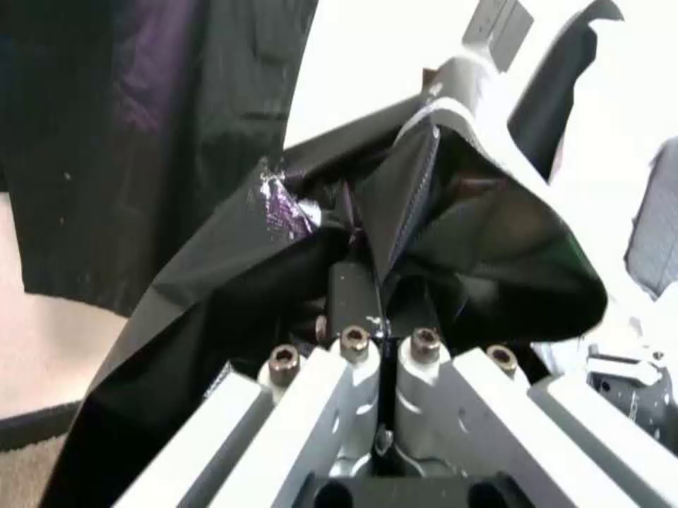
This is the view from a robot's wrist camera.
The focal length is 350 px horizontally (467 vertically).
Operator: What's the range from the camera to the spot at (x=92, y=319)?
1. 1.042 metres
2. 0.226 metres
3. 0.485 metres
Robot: 3
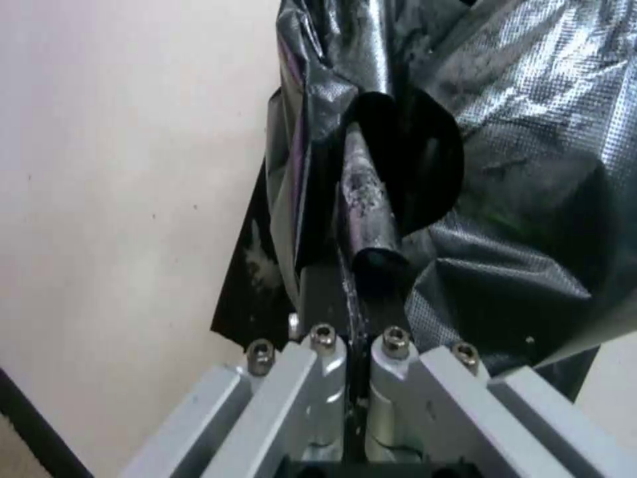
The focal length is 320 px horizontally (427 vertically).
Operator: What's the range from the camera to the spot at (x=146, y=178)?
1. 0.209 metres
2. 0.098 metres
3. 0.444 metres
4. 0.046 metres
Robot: 3
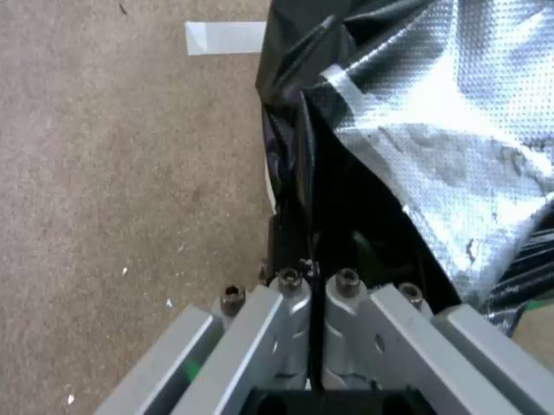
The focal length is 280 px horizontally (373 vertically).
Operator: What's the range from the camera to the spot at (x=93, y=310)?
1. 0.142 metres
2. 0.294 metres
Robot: 2
